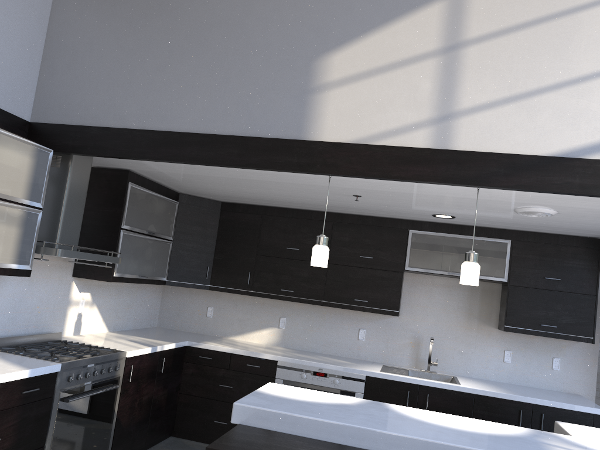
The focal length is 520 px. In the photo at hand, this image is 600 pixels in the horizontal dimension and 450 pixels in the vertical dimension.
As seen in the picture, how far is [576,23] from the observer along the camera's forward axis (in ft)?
9.39

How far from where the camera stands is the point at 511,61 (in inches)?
115

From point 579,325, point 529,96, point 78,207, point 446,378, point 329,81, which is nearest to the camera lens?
point 529,96

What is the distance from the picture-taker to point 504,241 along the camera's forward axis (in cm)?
468

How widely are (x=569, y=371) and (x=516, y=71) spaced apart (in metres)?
3.11

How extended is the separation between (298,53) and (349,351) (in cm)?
308

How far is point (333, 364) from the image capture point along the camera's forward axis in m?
4.60

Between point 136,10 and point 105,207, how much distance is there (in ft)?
5.04

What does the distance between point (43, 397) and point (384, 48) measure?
9.36ft

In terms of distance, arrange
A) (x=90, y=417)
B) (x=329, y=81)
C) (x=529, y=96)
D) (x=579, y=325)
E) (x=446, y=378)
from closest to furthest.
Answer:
1. (x=529, y=96)
2. (x=329, y=81)
3. (x=90, y=417)
4. (x=579, y=325)
5. (x=446, y=378)

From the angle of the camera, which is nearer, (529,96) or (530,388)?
(529,96)

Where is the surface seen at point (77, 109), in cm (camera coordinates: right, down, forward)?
(-150, -83, 349)

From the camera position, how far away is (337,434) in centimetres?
230

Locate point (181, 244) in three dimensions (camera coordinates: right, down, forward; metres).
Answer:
(-1.16, 0.11, 5.09)

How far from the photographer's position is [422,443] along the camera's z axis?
7.29ft

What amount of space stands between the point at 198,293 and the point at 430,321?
8.00 ft

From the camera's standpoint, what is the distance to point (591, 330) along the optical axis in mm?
4448

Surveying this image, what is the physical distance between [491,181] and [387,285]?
86.3 inches

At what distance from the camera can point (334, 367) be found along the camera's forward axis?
4539 mm

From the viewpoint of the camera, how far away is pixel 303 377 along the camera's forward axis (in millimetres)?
4558

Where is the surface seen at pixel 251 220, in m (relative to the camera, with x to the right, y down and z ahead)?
(-0.49, -0.13, 5.23)

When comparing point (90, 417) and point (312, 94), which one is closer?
point (312, 94)
